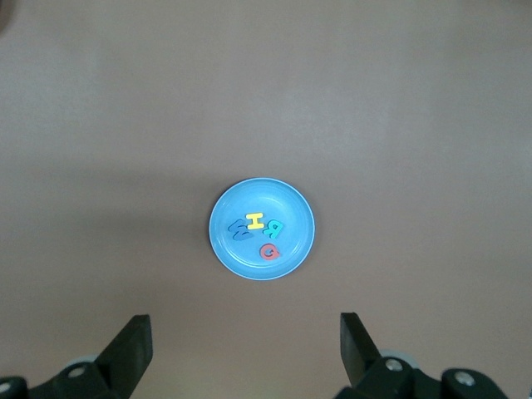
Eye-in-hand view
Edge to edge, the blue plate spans 20cm.
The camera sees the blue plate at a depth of 61cm.
